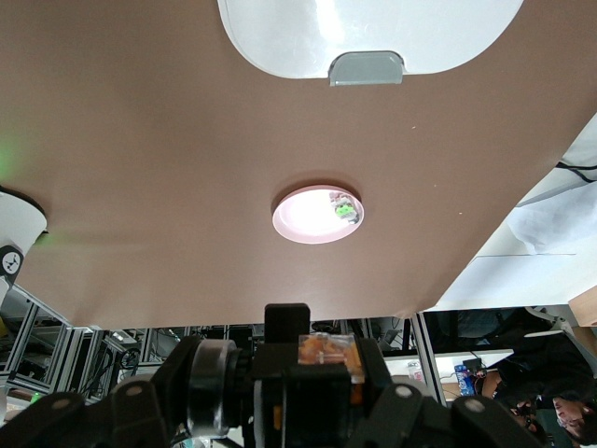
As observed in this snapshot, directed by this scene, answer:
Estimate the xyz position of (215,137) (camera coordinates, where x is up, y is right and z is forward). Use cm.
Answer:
(14.0, -13.4, 56.1)

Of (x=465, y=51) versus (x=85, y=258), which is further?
(x=85, y=258)

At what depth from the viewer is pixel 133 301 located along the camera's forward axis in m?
1.047

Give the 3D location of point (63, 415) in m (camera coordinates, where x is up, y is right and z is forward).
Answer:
(-0.051, -0.065, 0.098)

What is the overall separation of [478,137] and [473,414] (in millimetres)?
593

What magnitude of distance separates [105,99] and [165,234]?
341 millimetres

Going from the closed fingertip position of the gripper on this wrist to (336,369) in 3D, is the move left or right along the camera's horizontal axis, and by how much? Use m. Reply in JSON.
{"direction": "right", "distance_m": 0.022}

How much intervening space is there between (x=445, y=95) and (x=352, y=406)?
0.511 m

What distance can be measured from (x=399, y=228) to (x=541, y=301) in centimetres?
82.9

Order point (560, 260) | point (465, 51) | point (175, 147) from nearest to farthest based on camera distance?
point (465, 51) < point (175, 147) < point (560, 260)

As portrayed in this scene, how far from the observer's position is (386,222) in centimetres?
79.3

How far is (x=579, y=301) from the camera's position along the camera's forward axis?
1.244m

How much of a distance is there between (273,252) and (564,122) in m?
0.614

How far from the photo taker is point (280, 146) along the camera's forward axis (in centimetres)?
58.5

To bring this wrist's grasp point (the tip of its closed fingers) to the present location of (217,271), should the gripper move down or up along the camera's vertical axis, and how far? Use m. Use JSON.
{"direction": "down", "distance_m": 0.048}

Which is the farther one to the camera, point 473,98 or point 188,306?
point 188,306

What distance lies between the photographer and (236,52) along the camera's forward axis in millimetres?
449

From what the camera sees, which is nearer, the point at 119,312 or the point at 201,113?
the point at 201,113

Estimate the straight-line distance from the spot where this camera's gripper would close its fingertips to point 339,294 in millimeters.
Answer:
957

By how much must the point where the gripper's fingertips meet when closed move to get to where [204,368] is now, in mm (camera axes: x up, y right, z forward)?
(12, -24, -35)

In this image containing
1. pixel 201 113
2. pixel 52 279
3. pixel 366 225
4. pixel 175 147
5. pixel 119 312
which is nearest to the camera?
pixel 201 113

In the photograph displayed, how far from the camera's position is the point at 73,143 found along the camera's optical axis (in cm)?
55.1

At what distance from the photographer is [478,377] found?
2.075 m

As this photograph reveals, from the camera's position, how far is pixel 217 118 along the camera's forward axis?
530 millimetres

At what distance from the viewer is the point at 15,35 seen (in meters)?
0.416

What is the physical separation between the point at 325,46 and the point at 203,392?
0.271 m

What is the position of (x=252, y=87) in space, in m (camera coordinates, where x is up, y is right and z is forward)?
(0.192, -0.067, 0.491)
